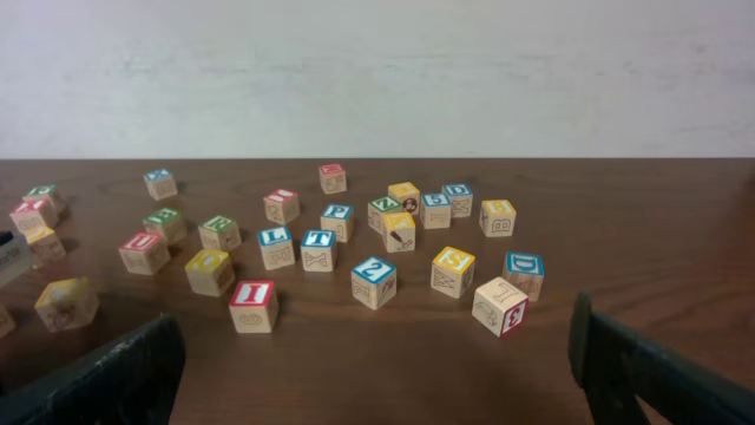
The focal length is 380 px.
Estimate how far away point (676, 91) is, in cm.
56.2
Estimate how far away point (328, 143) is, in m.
0.621
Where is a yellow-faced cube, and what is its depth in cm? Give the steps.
Pixel: (66, 305)
Edge pixels: (62, 281), (71, 329)
Apparent size = √((71 - 62)² + (329 - 281)²) = 49 px
Real size ≈ 4.1 cm
Distance from the camera = focal length · real size / apparent size = 380 · 4.1 / 49 = 31.8 cm
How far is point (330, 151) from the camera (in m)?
0.628
